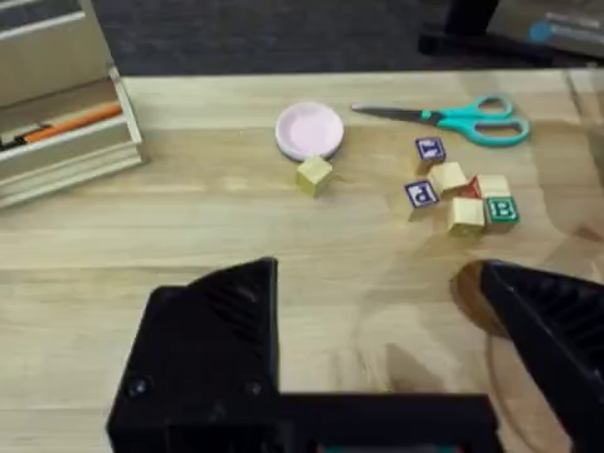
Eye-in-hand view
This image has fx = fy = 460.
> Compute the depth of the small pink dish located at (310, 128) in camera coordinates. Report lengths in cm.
56.2
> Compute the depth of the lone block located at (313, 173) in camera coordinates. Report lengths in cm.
50.2
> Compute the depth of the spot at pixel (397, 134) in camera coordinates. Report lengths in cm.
57.1
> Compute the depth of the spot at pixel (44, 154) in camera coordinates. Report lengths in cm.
50.5
